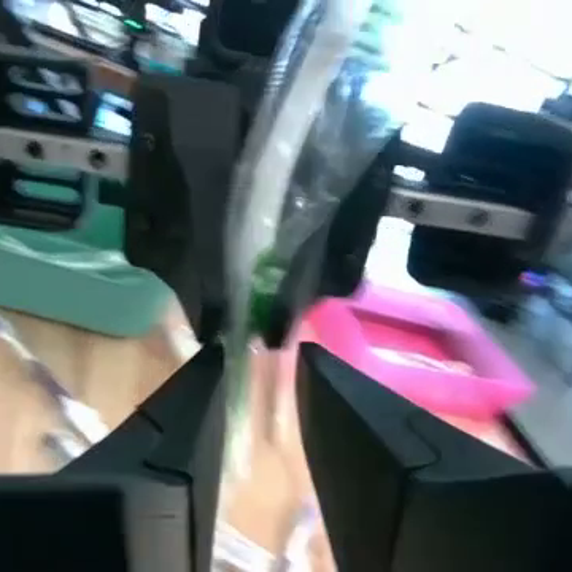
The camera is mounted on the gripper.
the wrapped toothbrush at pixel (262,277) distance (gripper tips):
22 millimetres.
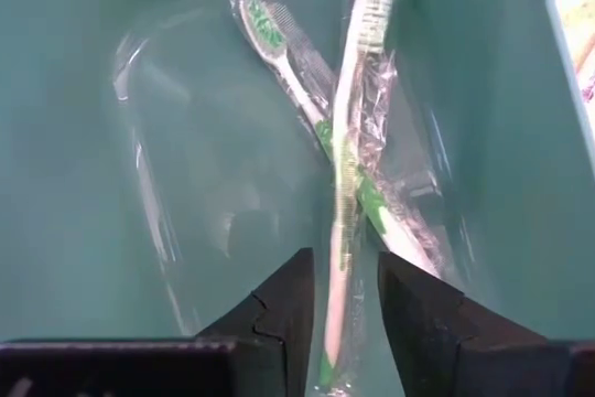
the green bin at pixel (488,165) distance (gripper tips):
78 millimetres.
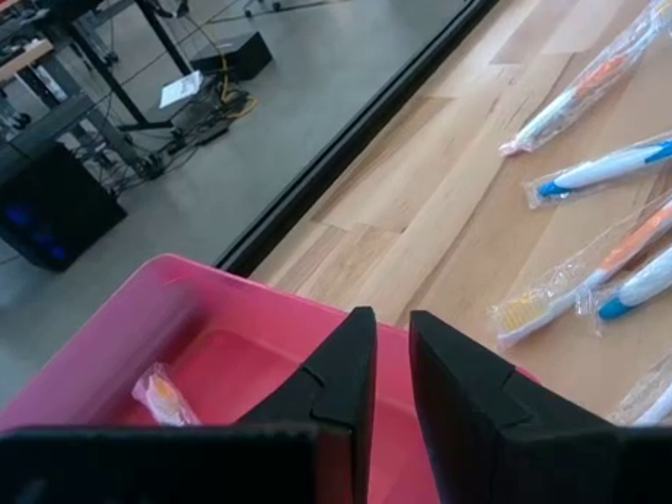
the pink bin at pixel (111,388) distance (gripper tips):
242 millimetres.
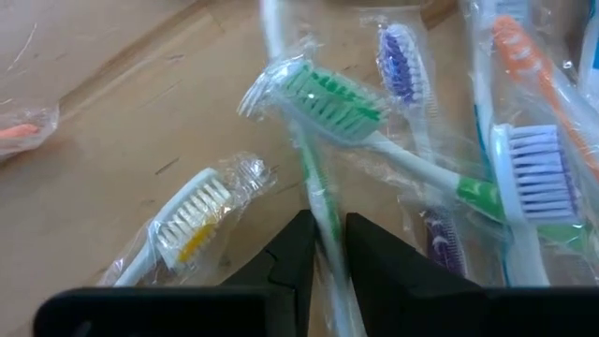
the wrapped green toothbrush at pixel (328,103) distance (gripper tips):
45 millimetres.
